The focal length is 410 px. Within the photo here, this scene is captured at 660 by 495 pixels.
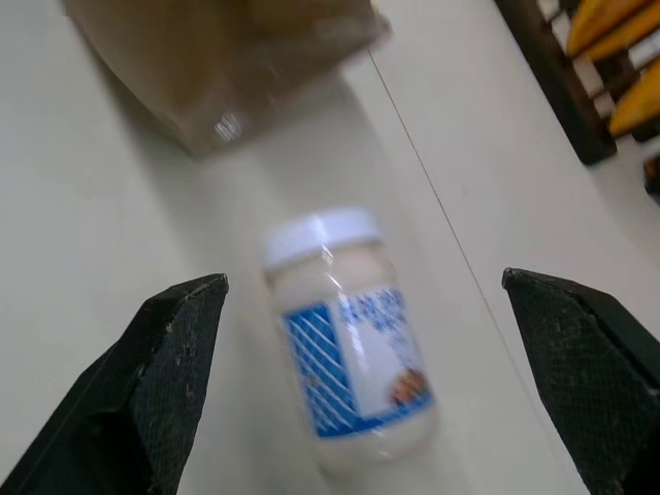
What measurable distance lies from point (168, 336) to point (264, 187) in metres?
0.15

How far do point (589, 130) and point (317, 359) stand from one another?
335 mm

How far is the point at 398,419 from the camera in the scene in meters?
0.14

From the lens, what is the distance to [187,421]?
0.08m

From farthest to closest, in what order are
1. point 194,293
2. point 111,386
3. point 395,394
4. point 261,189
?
point 261,189 → point 395,394 → point 194,293 → point 111,386

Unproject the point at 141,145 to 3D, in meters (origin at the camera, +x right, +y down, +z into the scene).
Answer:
(-0.087, -0.048, 0.192)

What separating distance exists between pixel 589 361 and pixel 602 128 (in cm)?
36.0

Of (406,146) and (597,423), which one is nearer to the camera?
(597,423)

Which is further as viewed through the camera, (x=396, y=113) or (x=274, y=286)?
(x=396, y=113)

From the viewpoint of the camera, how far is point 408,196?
0.26 metres

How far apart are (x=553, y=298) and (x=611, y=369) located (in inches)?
0.70

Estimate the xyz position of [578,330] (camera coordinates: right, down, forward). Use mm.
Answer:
(46, 15, 72)

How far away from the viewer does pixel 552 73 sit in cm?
35.1

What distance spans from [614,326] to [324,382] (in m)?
0.10

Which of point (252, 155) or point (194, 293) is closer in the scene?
point (194, 293)

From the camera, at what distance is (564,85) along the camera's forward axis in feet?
1.14

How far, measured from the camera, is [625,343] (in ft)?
0.21

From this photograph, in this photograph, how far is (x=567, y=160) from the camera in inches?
14.26

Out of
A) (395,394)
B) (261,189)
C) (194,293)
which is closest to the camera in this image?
(194,293)

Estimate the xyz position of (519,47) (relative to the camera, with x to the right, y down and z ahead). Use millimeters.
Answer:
(182, -185, 373)

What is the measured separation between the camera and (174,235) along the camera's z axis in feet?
0.61

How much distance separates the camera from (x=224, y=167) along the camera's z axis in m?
0.21
